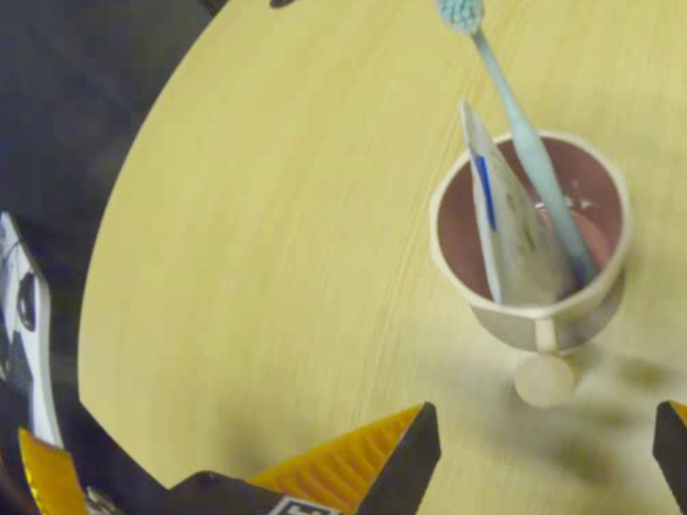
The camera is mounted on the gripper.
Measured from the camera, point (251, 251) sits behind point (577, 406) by 16 centimetres.
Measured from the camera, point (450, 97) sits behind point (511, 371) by 6 centimetres.
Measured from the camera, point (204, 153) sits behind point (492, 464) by 23 centimetres.
